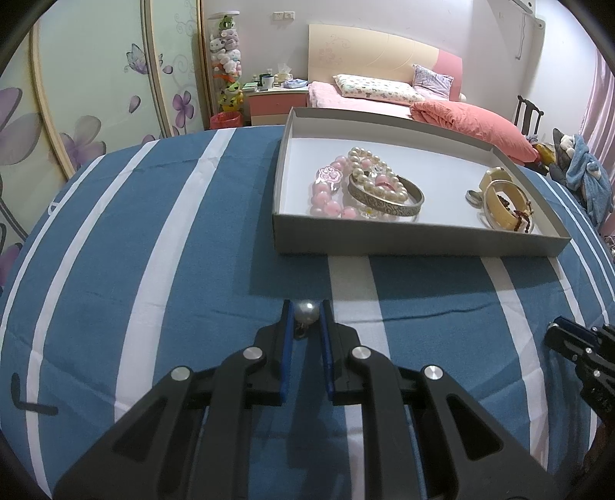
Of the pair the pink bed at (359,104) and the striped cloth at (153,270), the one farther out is the pink bed.
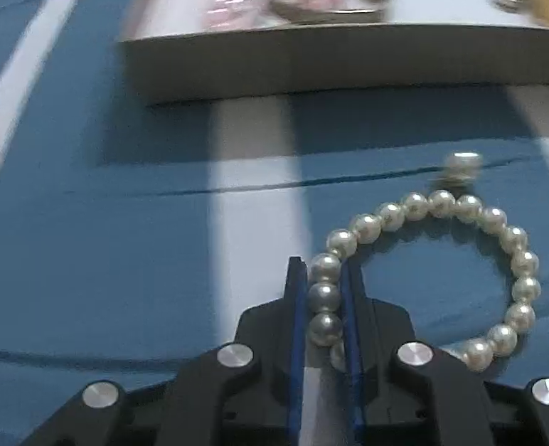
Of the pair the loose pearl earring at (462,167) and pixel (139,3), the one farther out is pixel (139,3).
